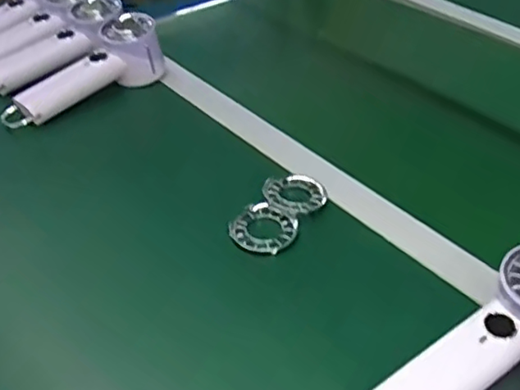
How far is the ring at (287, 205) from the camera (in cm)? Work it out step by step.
Edge pixels: (264, 197), (326, 191)
True size ≈ 5.7 cm
Size in pixels = √((326 - 264)² + (197 - 191)²) = 62 px
Focal length ≈ 600 px
Depth = focal length · true size / size in pixels = 600 · 5.7 / 62 = 55.2 cm
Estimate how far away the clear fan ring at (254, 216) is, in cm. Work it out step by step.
Edge pixels: (228, 228), (298, 228)
True size ≈ 6.0 cm
Size in pixels = 298 - 228 = 70 px
Depth = focal length · true size / size in pixels = 600 · 6.0 / 70 = 51.4 cm
